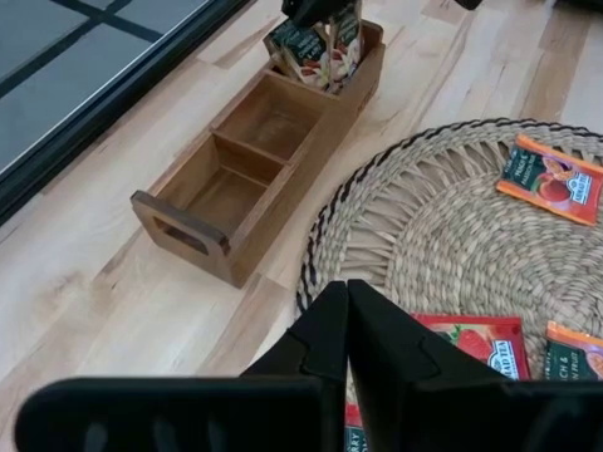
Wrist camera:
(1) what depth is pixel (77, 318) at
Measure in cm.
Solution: Around 27.9 cm.
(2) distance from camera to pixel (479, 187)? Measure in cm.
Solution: Around 32.7 cm.
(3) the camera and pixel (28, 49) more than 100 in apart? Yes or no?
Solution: No.
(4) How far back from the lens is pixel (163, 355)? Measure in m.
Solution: Around 0.265 m.
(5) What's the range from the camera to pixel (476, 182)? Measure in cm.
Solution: Around 33.1 cm.
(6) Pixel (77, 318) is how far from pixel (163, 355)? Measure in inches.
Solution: Around 2.7 in.
